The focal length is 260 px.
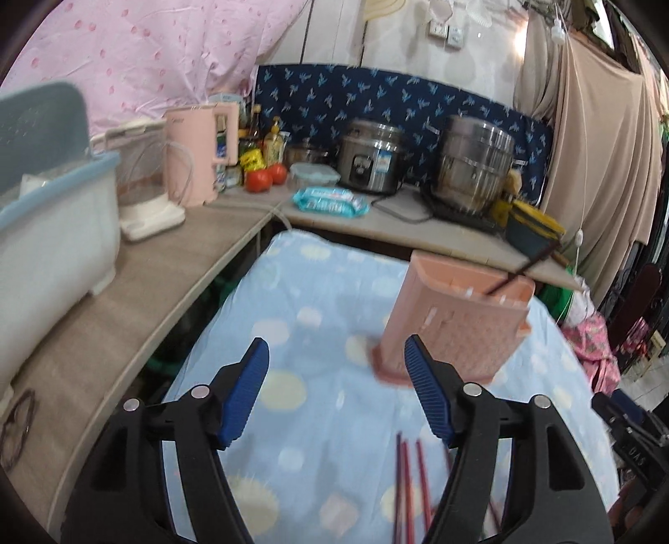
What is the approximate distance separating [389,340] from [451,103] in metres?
1.090

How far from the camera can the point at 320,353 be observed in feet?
1.001

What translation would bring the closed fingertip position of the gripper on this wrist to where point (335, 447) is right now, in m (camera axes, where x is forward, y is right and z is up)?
(0.079, 0.001, -0.138)

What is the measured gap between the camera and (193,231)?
43.3 centimetres

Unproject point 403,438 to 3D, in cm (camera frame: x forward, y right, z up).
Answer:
(22.5, 7.2, -17.7)

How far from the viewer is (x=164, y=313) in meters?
0.256

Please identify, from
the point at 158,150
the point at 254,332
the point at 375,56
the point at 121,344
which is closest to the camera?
the point at 121,344

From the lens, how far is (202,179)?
516 mm

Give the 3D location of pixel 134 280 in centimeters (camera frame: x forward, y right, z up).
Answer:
(28.9, -29.1, -1.3)

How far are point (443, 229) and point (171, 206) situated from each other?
73.4 centimetres

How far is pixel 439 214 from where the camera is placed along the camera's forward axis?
31.08 inches

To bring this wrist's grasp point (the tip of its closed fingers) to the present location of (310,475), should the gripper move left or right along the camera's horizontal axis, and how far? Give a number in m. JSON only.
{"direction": "left", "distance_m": 0.022}

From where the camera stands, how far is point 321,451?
0.204 meters

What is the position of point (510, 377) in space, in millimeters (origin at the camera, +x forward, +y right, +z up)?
(302, 269, -163)

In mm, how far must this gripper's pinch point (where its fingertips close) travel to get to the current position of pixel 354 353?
198

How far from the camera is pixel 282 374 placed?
27.1 cm

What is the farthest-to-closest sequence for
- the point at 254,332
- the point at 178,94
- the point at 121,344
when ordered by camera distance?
1. the point at 178,94
2. the point at 254,332
3. the point at 121,344

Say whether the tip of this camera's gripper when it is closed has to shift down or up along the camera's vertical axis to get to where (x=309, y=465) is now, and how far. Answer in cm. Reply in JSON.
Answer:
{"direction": "down", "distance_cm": 14.7}

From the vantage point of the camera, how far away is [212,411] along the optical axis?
6.5 centimetres

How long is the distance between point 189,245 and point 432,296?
386 millimetres

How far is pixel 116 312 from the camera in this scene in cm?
23.3

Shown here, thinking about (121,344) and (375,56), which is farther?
(375,56)

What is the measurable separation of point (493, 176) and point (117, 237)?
3.155 ft

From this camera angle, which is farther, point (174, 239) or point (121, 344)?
point (174, 239)

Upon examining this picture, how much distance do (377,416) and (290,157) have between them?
98.6cm

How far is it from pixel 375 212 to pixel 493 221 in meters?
0.452

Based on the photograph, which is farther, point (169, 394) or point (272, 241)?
point (272, 241)
